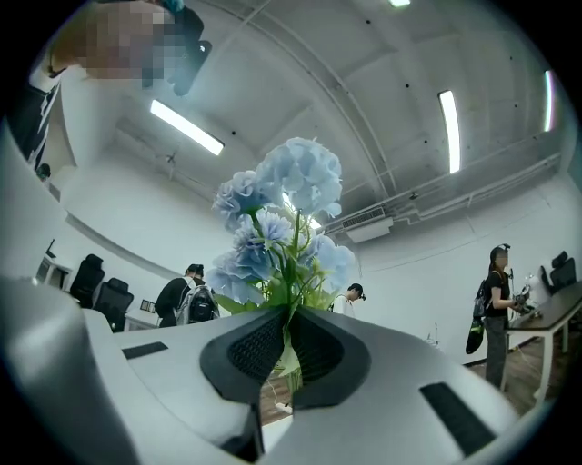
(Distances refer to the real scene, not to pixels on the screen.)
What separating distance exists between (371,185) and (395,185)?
523 mm

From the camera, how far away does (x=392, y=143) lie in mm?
1834

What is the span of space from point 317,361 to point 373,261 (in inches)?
136.33

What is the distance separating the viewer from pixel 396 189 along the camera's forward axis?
240.6 centimetres

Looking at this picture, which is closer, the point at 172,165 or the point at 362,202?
the point at 172,165

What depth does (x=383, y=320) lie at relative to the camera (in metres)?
2.22

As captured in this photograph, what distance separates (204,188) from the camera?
2519 millimetres

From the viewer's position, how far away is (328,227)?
11.601 ft

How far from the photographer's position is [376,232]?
2.80 metres

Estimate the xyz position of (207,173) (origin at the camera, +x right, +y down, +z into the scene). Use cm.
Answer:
(-165.7, -125.9, 235.9)

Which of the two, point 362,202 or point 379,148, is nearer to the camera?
point 379,148

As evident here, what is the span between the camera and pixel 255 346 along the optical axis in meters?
0.07

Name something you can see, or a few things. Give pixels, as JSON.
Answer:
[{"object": "blooms", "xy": [301, 178]}, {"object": "stems", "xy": [290, 272]}]

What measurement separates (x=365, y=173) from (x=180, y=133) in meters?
3.45

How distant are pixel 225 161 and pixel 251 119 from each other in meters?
0.89

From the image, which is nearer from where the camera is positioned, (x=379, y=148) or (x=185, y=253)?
(x=379, y=148)

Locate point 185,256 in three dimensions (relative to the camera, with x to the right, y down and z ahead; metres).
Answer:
(-1.930, 0.383, 2.157)

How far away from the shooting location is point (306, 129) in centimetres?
183.0
